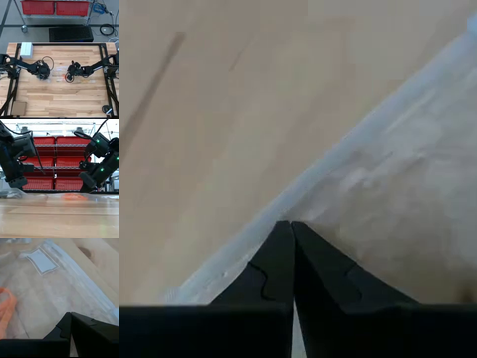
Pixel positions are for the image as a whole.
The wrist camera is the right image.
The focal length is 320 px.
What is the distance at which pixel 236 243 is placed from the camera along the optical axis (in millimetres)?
106

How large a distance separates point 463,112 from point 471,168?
0.052ft

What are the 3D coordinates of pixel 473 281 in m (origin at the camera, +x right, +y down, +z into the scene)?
(0.046, 0.027, 0.090)

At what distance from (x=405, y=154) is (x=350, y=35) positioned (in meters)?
0.041

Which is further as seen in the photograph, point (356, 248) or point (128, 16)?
point (128, 16)

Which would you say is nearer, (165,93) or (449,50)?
(449,50)

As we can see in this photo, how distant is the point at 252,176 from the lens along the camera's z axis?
10.7 cm

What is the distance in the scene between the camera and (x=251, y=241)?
0.344ft

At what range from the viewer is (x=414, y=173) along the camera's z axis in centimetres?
9.6

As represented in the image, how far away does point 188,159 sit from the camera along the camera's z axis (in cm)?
11.3

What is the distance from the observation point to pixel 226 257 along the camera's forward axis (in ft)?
0.348

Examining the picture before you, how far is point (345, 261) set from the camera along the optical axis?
7.7cm

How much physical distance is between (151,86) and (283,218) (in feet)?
0.241

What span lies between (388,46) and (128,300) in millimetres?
125

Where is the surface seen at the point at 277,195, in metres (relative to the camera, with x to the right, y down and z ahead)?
(-0.007, 0.005, 0.104)

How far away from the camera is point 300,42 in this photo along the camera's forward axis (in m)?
0.107
